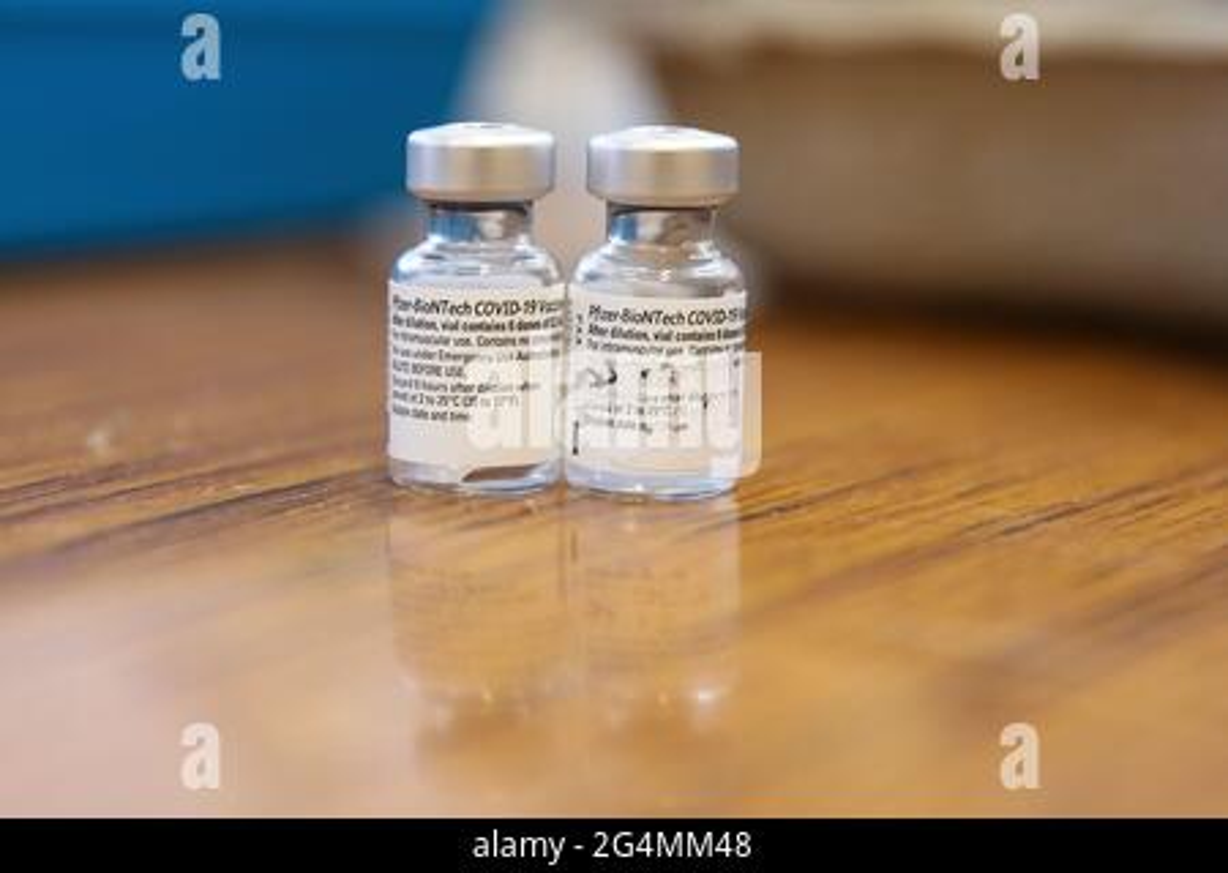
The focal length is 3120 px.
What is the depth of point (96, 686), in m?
0.249
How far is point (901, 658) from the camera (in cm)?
25.8
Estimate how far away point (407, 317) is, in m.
0.298
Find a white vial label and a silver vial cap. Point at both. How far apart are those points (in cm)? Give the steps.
White vial label: at (656, 383), depth ≈ 29.4 cm
Silver vial cap: at (664, 167), depth ≈ 28.9 cm
Offset across the image ≈ 2.0 cm
Depth offset = 29.4 - 28.9 = 0.5 cm
Distance = √(offset across the image² + depth offset²) = √(2.0² + 0.5²) = 2.1 cm
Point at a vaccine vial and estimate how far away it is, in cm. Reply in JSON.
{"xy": [656, 323], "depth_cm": 29.3}
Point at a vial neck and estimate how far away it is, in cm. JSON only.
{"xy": [659, 227], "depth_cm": 30.0}
